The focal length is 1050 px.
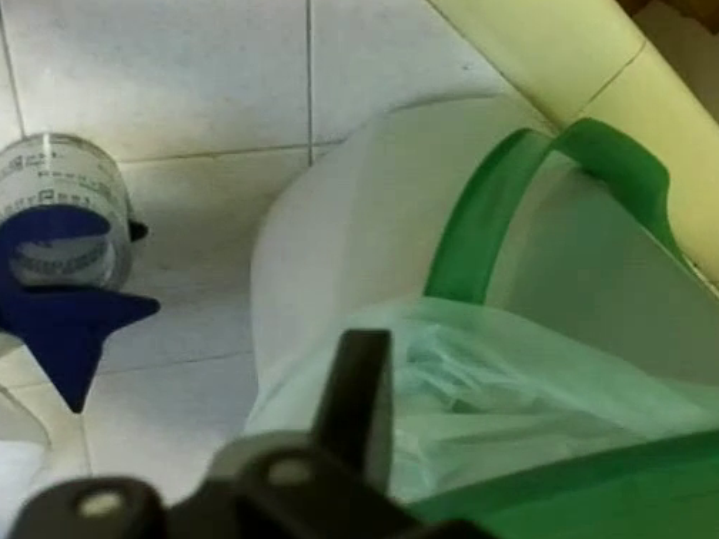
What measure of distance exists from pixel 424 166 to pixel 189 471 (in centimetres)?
22.7

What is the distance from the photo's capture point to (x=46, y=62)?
0.390 metres

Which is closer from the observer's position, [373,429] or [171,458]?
[373,429]

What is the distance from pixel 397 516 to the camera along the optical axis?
106 mm

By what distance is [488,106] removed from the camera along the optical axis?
42.9cm

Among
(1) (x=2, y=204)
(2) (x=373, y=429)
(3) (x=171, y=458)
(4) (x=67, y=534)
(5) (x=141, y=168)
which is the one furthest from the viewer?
(3) (x=171, y=458)

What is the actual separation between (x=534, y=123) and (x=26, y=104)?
0.654ft

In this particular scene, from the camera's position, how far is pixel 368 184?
1.246 feet

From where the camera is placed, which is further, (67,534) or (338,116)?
(338,116)

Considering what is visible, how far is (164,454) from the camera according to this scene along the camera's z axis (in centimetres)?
51.5

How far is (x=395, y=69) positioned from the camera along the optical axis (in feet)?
1.390

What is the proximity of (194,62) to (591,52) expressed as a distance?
0.164m

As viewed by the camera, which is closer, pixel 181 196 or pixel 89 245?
pixel 89 245

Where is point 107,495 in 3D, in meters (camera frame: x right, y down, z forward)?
(-0.026, 0.023, 0.111)

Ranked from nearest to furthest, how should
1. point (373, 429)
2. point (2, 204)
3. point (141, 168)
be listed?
point (373, 429)
point (2, 204)
point (141, 168)

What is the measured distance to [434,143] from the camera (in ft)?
1.296

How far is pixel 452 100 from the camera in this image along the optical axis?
437 millimetres

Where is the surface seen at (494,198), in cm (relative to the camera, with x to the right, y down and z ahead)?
(4.0, -2.1, 30.8)

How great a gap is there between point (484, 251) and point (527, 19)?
16.6 cm

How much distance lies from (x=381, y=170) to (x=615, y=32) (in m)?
0.128

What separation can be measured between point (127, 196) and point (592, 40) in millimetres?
201

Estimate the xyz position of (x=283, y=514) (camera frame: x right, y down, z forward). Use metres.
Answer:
(-0.008, 0.025, 0.109)

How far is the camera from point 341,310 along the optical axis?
0.319 metres
